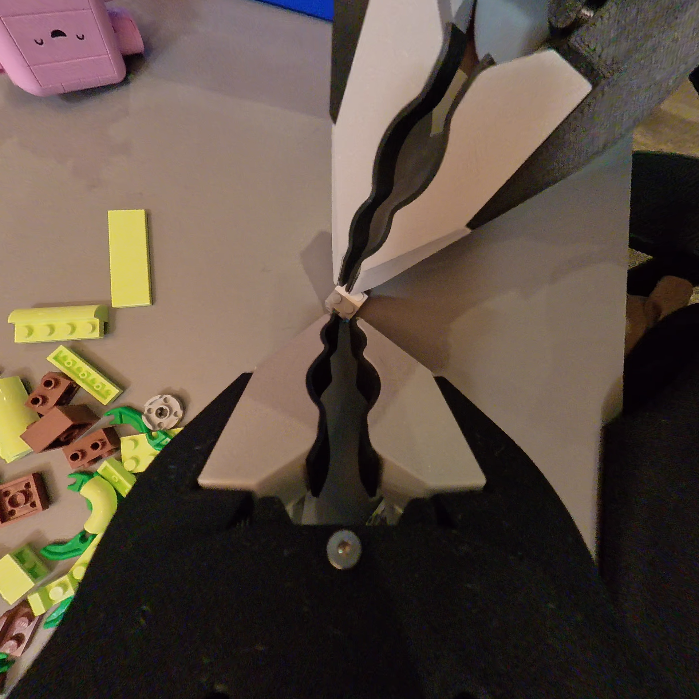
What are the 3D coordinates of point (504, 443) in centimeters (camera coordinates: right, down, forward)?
(3.9, 2.4, 7.4)

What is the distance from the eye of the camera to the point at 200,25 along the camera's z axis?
0.17 meters

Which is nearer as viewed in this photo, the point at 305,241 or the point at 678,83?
the point at 678,83

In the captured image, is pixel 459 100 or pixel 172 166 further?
pixel 172 166

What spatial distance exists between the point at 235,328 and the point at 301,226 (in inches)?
2.54

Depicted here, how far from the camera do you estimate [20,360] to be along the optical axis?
13.0cm

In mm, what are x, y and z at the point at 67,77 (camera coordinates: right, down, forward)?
(-130, -126, 136)

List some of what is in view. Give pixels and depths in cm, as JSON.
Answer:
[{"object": "pink block toy", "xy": [60, 41], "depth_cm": 12.5}, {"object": "grey table", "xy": [226, 189], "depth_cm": 15.5}, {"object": "lime flat tile", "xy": [129, 259], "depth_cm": 14.0}]

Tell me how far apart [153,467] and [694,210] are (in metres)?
0.37

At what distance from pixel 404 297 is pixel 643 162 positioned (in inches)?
9.21

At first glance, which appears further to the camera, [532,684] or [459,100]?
[459,100]

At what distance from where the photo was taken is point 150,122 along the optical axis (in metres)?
0.15

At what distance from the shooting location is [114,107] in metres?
0.15

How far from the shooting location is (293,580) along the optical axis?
0.05m

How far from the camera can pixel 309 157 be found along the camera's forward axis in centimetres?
16.4

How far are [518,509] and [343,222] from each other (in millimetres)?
108

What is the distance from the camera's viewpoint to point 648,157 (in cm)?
22.5

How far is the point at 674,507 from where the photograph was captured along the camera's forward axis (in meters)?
0.14
